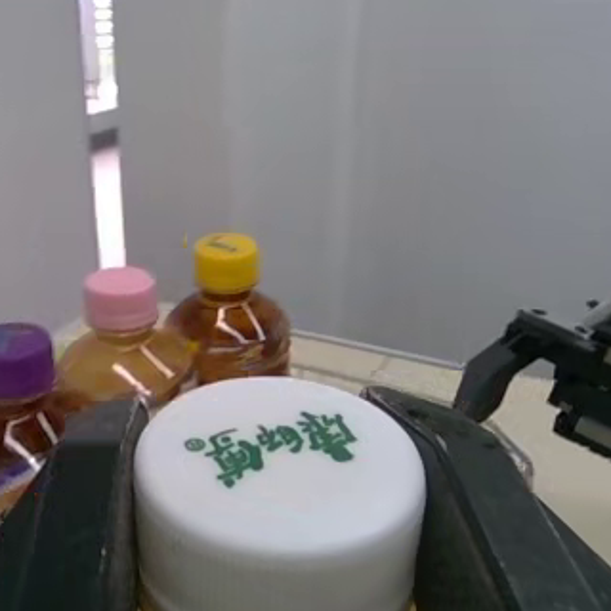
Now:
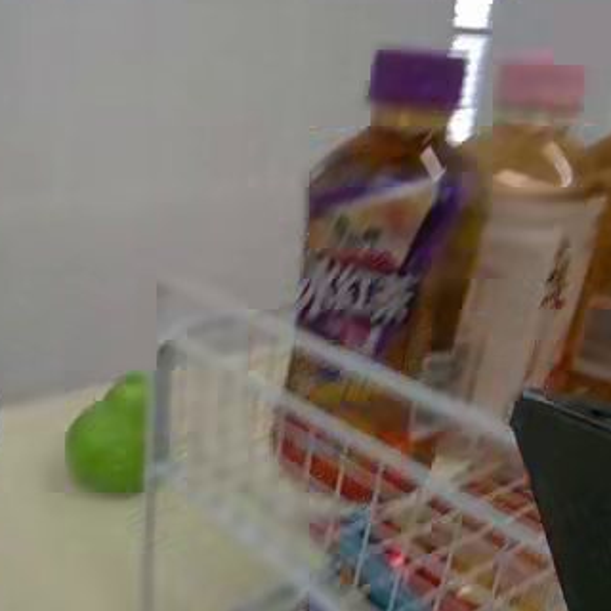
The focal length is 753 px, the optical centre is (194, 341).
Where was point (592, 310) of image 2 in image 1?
hidden
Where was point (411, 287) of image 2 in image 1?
hidden
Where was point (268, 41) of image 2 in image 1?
out of view
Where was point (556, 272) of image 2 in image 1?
hidden
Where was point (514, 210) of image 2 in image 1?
hidden
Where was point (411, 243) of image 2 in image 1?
hidden
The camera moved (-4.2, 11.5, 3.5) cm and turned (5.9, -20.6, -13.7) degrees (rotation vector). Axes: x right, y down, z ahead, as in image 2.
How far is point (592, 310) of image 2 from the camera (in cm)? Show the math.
Same point in image 1: hidden, so can't triangulate
Depth by eye: about 29.5 cm
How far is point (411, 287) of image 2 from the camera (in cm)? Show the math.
Same point in image 1: hidden, so can't triangulate
Depth by eye: about 23.5 cm
